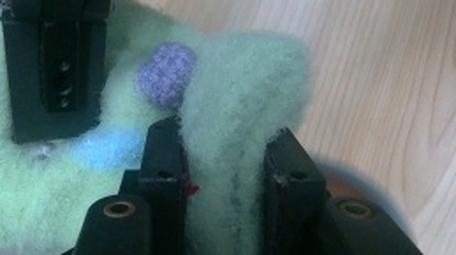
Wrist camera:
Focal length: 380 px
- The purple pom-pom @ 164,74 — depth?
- 9.3 centimeters.
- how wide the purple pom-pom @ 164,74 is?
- 1.2 centimeters.
